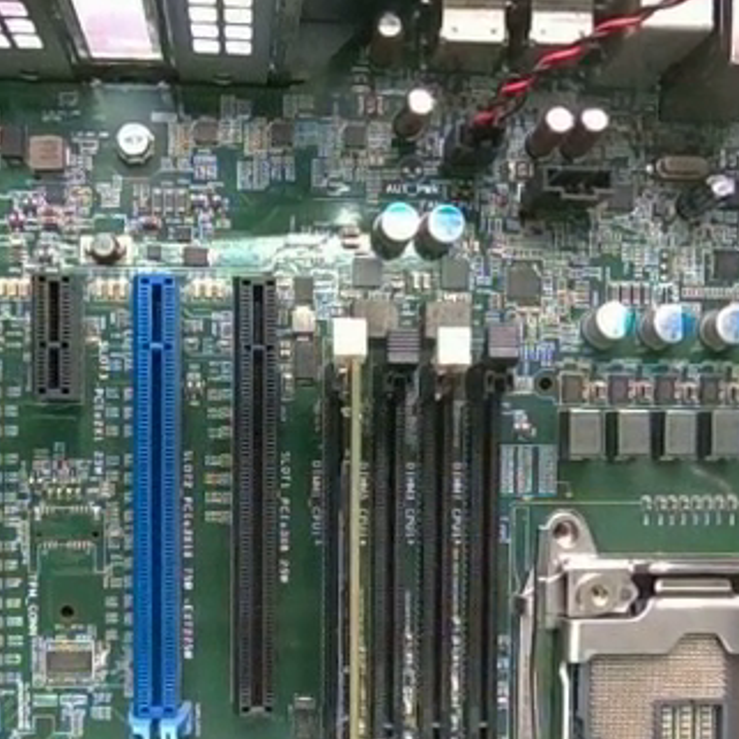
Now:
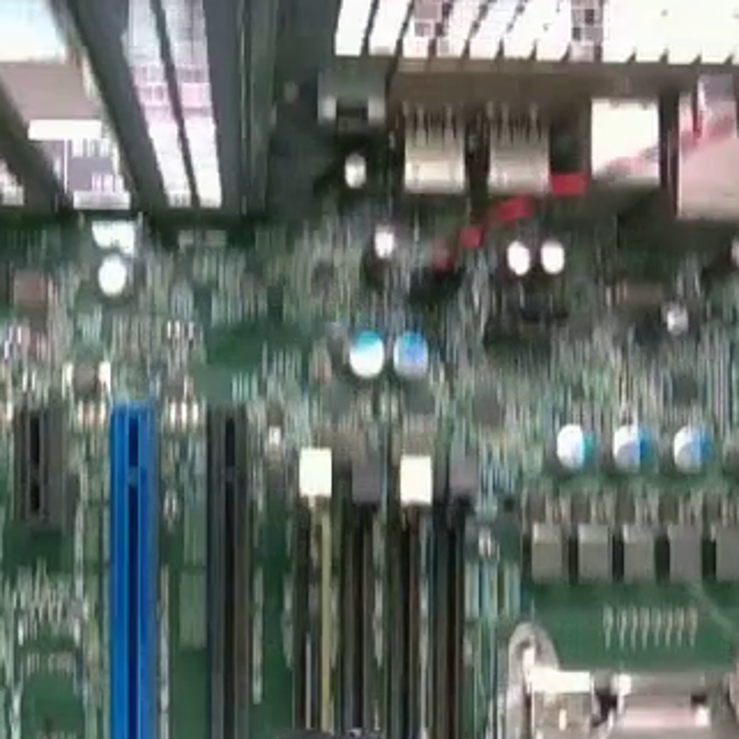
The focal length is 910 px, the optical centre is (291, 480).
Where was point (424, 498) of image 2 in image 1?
[463, 365]
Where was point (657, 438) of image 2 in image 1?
[698, 315]
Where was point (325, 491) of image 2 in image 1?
[359, 359]
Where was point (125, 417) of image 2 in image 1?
[148, 285]
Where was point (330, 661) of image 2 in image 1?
[360, 541]
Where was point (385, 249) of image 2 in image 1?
[421, 108]
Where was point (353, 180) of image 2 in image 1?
[388, 33]
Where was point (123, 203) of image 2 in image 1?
[145, 59]
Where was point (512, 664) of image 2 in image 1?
[548, 545]
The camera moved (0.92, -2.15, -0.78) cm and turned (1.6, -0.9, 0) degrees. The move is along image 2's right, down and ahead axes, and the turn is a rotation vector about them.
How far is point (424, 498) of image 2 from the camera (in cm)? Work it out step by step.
Match in image 1: (463, 365)
Lens distortion: small
Corrected for the turn = (463, 365) rotated by (-1.6, 0.9, 0) degrees = (477, 390)
Shift in y = 390 - 498 = -108 px
Pixels from centre = 390 - 480 = -90 px
Depth = (focal length × move down - pixels from centre × move ahead) / shift = (910 × (-2.15) - (-90) × (-0.78)) / (-108) = (-1956.5 - 70.2) / (-108) = -2026.7 / (-108) = 18.8 cm
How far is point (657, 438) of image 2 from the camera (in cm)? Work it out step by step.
Match in image 1: (698, 315)
Lens distortion: small
Corrected for the turn = (698, 315) rotated by (-1.6, 0.9, 0) degrees = (713, 340)
Shift in y = 340 - 438 = -98 px
Pixels from centre = 340 - 480 = -140 px
Depth = (focal length × move down - pixels from centre × move ahead) / shift = (910 × (-2.15) - (-140) × (-0.78)) / (-98) = (-1956.5 - 109.2) / (-98) = -2065.7 / (-98) = 21.1 cm
